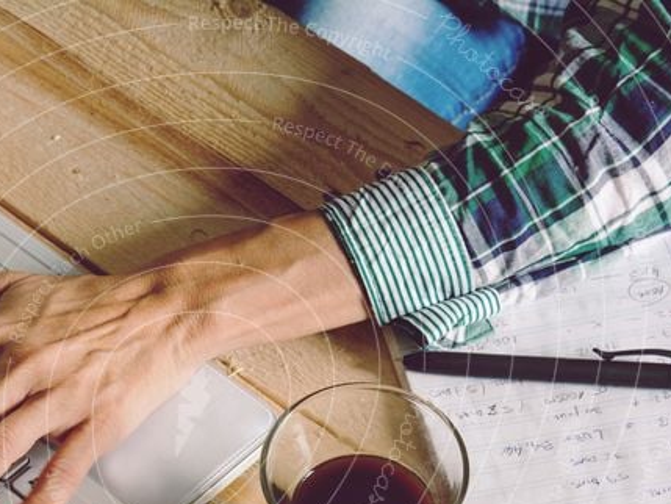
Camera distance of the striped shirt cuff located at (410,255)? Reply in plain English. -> 33.0 in or so.
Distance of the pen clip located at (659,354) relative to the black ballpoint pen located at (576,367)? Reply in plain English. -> Best guess: 1.4 in.
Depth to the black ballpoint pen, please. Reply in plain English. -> Roughly 32.0 in.
